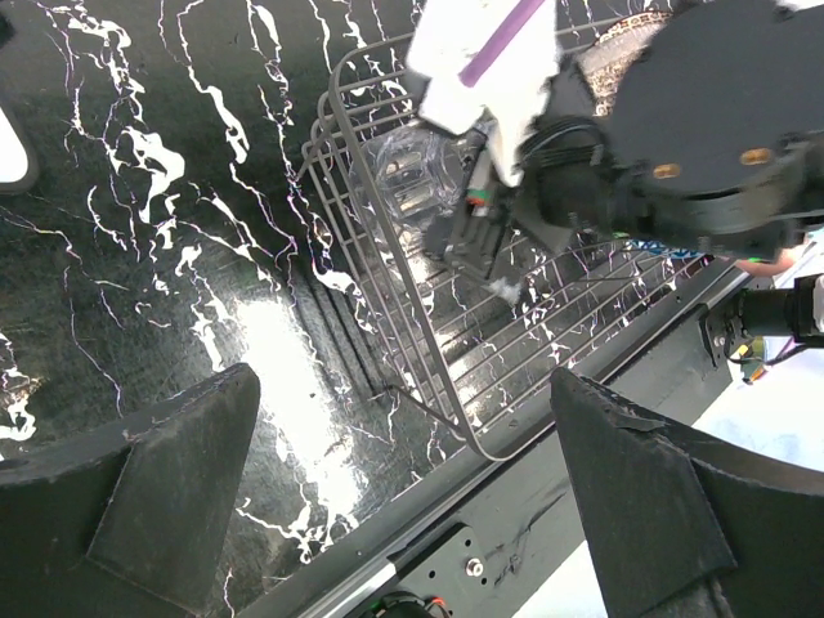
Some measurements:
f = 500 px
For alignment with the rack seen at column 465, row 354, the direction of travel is right.
